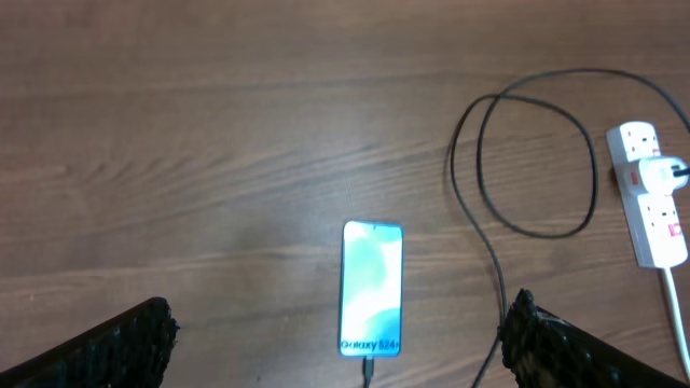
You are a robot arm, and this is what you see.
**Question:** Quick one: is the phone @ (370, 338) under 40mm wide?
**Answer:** no

